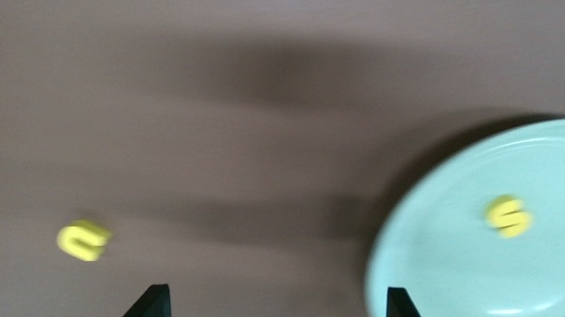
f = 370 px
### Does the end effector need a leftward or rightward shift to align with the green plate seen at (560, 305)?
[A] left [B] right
[B]

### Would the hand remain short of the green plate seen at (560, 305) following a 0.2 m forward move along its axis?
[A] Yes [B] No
[B]

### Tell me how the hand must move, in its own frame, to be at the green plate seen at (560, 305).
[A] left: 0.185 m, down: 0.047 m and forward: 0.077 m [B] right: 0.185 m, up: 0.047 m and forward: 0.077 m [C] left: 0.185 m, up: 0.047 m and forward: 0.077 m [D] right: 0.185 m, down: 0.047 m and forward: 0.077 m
[D]

